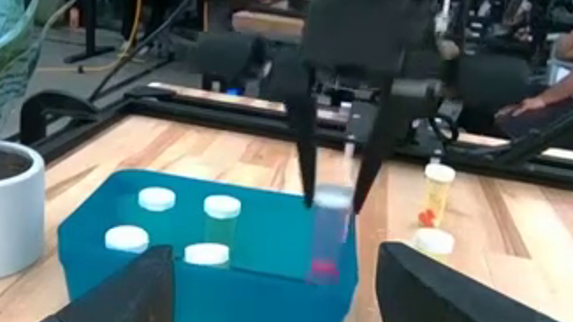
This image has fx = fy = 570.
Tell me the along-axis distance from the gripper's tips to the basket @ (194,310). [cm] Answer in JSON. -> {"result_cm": 20.1}
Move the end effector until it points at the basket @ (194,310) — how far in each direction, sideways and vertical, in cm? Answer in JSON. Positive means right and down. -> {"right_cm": -3.4, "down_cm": 14.3}
